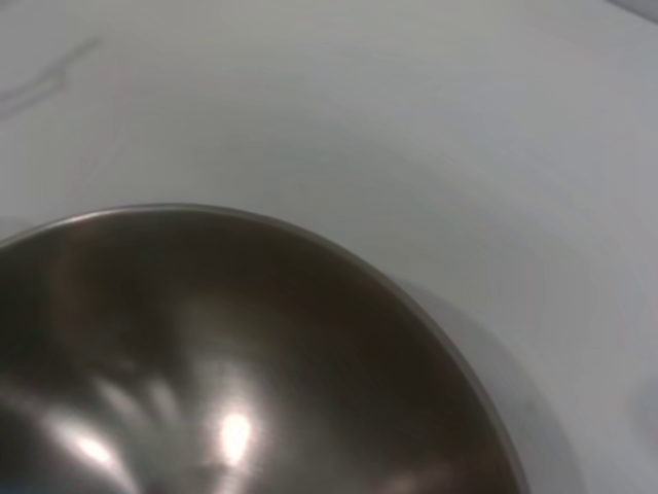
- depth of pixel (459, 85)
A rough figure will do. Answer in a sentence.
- Pixel (459, 85) is at a depth of 325 mm.
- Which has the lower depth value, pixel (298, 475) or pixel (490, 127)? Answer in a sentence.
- Comparing pixel (298, 475) and pixel (490, 127), the smaller distance from the camera belongs to pixel (298, 475).
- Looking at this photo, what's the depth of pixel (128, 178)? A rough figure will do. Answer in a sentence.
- Looking through the camera, pixel (128, 178) is about 313 mm away.
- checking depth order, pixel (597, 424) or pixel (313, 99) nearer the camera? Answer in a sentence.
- Of the two, pixel (597, 424) and pixel (313, 99), the one nearest the camera is pixel (597, 424).
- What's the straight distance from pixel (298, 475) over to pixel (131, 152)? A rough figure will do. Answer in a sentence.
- From pixel (298, 475) to pixel (131, 152) it is 180 mm.
